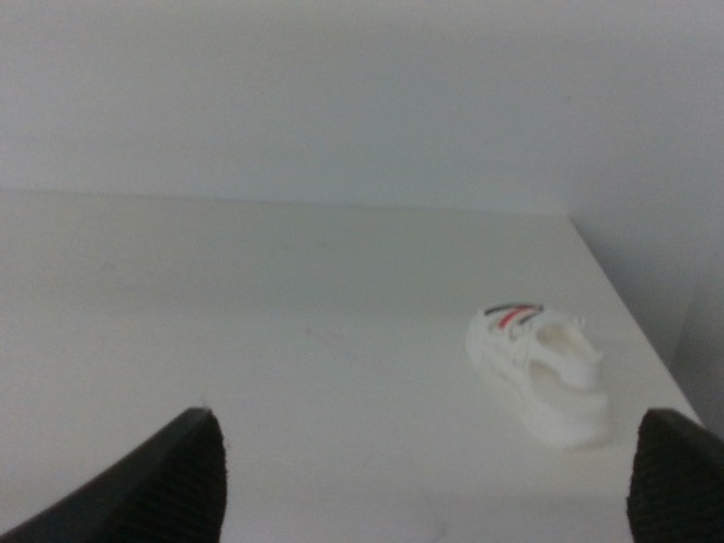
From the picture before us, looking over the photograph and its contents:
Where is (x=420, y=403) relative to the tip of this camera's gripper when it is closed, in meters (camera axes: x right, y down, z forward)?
(0.022, 0.044, 0.274)

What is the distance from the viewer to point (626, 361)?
43.6 centimetres

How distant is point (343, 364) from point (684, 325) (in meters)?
0.46

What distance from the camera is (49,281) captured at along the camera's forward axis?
523 millimetres

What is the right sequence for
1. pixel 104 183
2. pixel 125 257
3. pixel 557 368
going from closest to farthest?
pixel 557 368, pixel 125 257, pixel 104 183

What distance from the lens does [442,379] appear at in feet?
1.36

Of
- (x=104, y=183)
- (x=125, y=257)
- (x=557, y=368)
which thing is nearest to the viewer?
(x=557, y=368)

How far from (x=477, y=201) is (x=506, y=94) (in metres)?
0.10

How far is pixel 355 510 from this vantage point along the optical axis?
0.32m

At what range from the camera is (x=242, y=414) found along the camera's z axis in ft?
1.25

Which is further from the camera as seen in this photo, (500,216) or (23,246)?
(500,216)

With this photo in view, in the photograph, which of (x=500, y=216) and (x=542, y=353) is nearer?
(x=542, y=353)

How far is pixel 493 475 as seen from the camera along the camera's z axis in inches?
13.43

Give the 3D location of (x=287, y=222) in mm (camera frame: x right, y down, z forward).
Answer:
(-69, -46, 636)

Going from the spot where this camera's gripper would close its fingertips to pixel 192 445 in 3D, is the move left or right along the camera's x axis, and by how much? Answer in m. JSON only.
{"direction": "left", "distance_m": 0.036}

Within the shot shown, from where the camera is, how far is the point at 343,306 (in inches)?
19.41

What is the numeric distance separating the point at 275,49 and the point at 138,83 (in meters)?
0.12

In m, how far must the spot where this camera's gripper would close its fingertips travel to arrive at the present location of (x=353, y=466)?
0.24

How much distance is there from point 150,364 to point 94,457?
3.26 inches

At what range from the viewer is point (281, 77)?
1.972ft

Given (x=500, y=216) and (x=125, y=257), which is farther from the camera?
(x=500, y=216)

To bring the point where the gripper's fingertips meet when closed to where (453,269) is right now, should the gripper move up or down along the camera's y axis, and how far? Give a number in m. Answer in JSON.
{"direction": "up", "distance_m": 0.035}

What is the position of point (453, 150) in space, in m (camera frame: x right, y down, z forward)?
(0.085, -0.113, 0.632)

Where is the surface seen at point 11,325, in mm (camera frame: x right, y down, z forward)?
(-233, 36, 465)

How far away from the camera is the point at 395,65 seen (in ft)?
1.96

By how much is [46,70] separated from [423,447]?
1.526 feet

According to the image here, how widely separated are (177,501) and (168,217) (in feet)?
1.89
